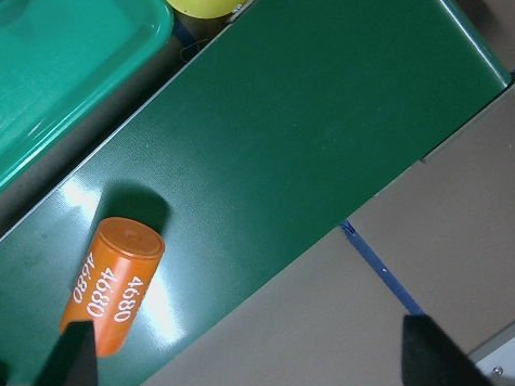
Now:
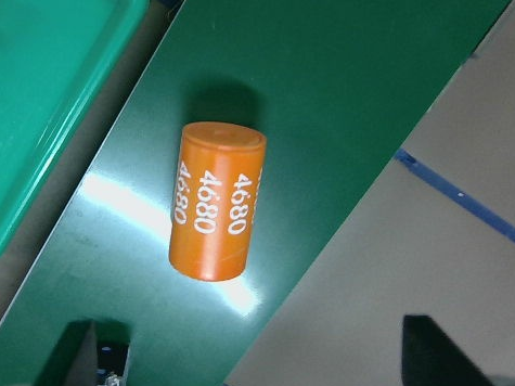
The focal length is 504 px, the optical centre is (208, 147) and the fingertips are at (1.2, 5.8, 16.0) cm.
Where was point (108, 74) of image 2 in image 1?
[116, 89]
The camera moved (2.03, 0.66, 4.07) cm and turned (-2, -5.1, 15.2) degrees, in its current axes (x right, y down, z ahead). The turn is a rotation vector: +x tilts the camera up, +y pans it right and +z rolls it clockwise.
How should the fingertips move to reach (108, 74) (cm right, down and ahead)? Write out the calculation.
Same point in image 1: (116, 89)
Lens distortion: small
With the camera's turn undone = (116, 89) rotated by (2, 5.1, -15.2) degrees = (147, 92)
Parallax in x = 147 - 108 = 39 px
Pixels from centre = 147 - 208 = -61 px
Depth = (focal length * move right - pixels from centre * move ahead) / parallax = (504 * 2.03 - (-61) * 4.07) / 39 = (1023.12 - (-248.27)) / 39 = 1271.39 / 39 = 32.6 cm
Right of the camera = (x - centre x) * depth / focal length = (108 - 208) * 32.6 / 504 = -6.5 cm
Down from the camera = (y - centre y) * depth / focal length = (74 - 147) * 32.6 / 504 = -4.7 cm
From the fingertips = (right, down, depth) - fingertips = (-6.5, -4.7, 32.6) - (1.2, 5.8, 16.0) = (-7.7, -10.5, 16.6) cm
Would the fingertips close on that exact spot? no
